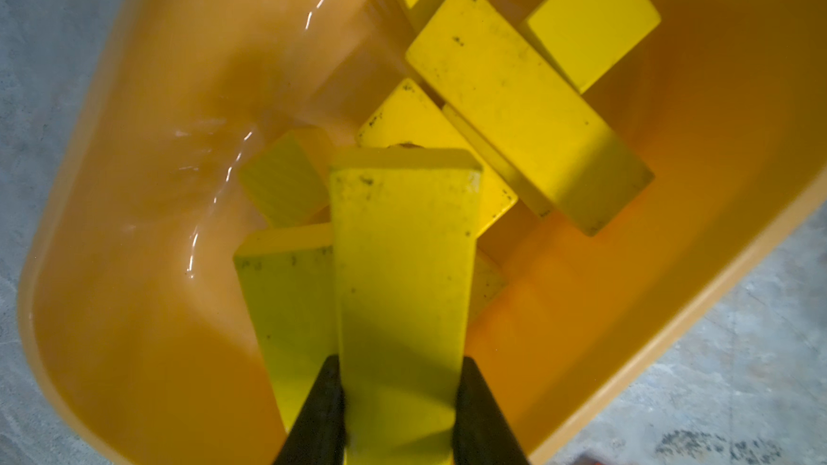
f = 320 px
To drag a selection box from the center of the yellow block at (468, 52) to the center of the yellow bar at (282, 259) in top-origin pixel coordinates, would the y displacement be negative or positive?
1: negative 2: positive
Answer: 2
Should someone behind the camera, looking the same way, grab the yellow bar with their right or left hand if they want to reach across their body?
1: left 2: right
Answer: 2
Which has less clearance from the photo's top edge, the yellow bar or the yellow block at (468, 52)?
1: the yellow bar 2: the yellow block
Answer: 2
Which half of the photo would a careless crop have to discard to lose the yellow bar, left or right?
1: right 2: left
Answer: 2
